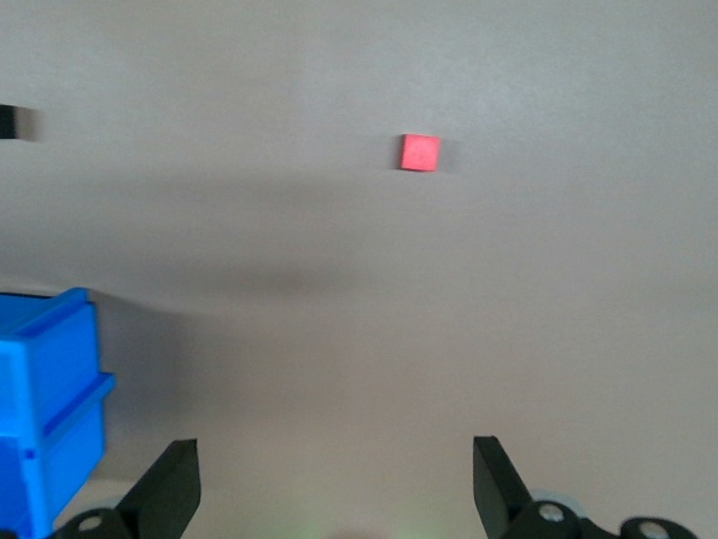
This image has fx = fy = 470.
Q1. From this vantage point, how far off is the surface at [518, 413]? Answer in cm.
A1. 60 centimeters

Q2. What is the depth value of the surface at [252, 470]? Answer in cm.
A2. 64 centimeters

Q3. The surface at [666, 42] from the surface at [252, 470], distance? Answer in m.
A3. 0.71 meters

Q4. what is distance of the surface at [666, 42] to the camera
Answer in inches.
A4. 19 inches

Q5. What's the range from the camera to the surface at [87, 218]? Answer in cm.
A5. 55 centimeters

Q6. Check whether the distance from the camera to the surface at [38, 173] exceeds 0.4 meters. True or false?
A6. true

